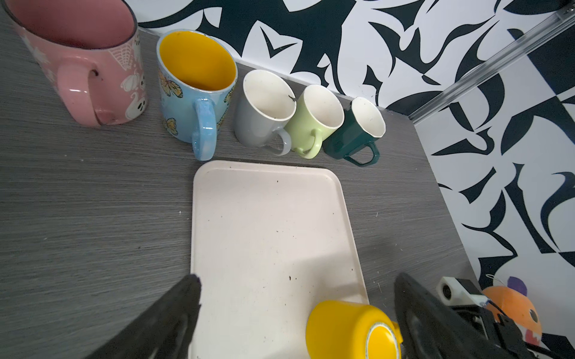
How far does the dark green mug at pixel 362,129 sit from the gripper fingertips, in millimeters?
304
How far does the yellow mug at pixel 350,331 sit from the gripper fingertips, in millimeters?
186
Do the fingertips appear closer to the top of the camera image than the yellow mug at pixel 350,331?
yes
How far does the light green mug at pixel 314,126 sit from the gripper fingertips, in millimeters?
257
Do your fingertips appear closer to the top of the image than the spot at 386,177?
no
